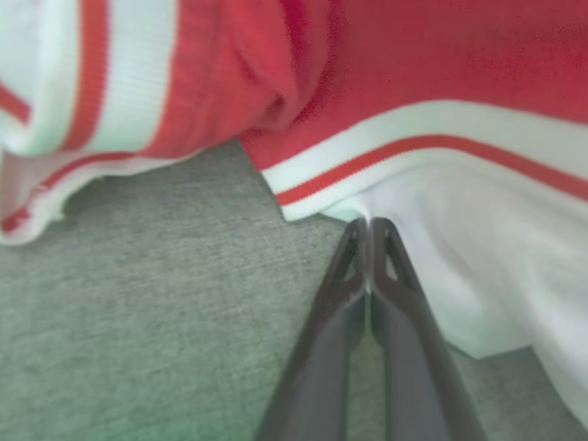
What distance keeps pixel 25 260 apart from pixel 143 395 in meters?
0.043

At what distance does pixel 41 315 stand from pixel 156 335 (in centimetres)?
2.5

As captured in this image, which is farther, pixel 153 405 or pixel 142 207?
pixel 142 207

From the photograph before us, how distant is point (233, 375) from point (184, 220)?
43 millimetres

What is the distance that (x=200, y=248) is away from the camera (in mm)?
105

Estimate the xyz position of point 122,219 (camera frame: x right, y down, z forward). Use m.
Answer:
(-0.044, 0.000, 0.109)

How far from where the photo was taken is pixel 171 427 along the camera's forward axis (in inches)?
3.31

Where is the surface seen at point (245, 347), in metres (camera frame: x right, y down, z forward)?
(-0.011, 0.029, 0.092)

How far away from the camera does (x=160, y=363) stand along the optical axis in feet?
0.296

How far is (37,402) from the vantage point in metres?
0.086

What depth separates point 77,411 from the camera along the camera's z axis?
8.6cm

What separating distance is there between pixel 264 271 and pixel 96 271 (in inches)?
1.53

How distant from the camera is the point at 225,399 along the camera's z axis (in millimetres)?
87

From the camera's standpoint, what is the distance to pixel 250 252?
10.5 cm

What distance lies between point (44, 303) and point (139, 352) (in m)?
0.025

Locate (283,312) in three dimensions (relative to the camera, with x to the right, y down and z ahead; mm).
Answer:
(-2, 23, 96)

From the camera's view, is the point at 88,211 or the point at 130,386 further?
the point at 88,211

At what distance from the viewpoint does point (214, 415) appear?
0.085 meters

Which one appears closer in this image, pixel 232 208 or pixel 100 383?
pixel 100 383

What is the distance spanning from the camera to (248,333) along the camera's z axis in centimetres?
9.4

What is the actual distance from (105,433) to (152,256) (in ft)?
0.129
